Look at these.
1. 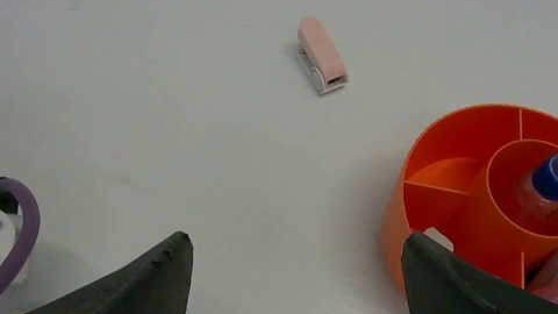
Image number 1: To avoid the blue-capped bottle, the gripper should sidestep left.
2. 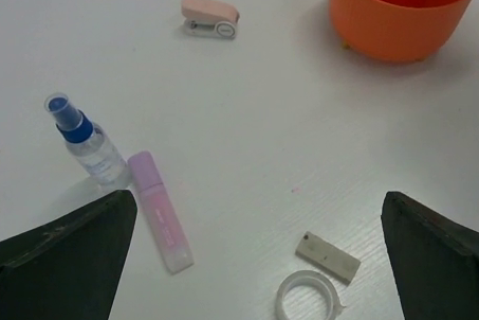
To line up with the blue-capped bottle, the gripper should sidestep left.
